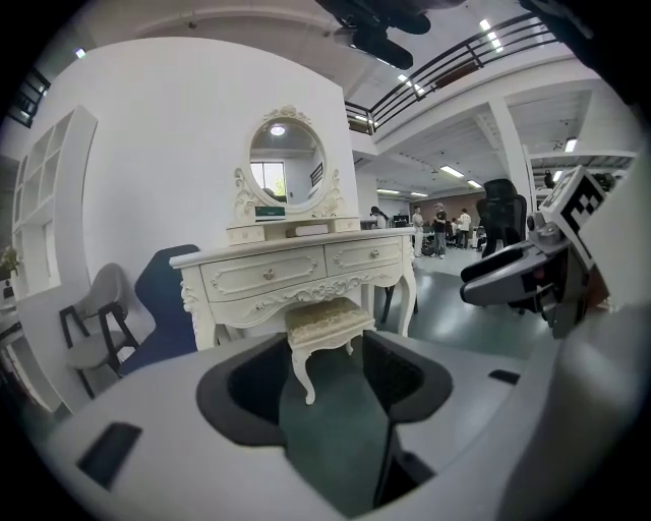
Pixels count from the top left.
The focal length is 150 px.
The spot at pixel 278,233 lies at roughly 677 millimetres from the camera.
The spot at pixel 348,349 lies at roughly 803 millimetres from the camera.
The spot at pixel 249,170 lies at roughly 623 millimetres from the camera.
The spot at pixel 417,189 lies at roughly 4278 millimetres from the camera.
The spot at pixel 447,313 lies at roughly 1041 millimetres from the camera.
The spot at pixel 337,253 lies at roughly 507 millimetres from the camera.
